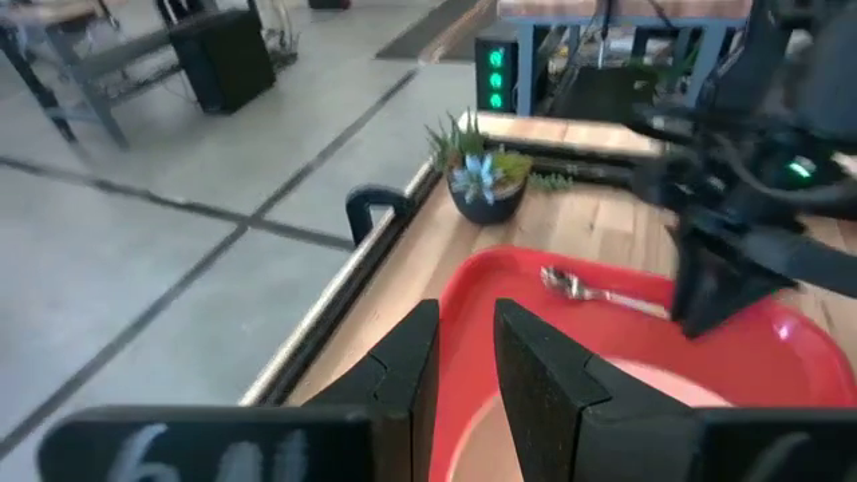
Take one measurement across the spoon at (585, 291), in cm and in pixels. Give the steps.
True size ~ 12.3 cm
Endpoints: (541, 275), (657, 317)
Size in the image = sqrt((657 - 541)**2 + (317 - 275)**2) = 123 px
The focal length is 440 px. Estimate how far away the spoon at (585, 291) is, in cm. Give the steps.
Depth = focal length * true size / size in the image = 440 * 12.3 / 123 = 44.0 cm
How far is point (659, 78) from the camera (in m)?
2.082
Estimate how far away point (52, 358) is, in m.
1.632
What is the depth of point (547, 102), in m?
2.142
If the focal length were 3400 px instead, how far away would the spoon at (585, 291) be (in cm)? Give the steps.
Depth = focal length * true size / size in the image = 3400 * 12.3 / 123 = 340.0 cm
